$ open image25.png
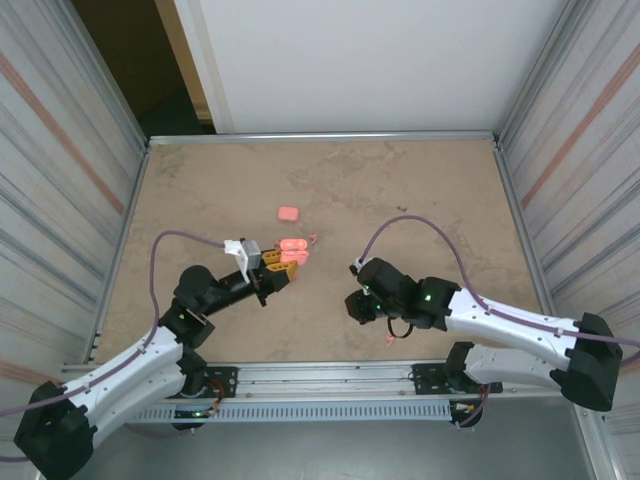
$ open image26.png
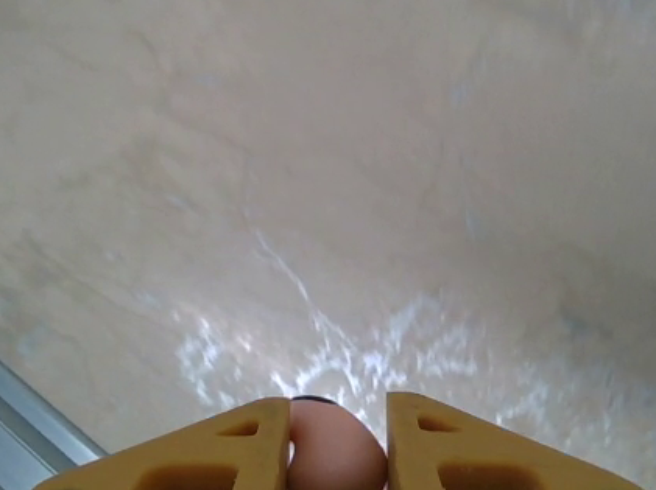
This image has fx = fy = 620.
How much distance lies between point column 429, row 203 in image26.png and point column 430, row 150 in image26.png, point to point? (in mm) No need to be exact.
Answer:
17 millimetres
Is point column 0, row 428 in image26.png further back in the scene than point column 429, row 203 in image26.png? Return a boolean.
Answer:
True
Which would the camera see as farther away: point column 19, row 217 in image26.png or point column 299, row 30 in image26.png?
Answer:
Point column 19, row 217 in image26.png
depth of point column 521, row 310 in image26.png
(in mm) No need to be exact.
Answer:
189 millimetres
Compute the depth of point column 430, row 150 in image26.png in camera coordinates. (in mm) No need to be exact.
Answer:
200 millimetres
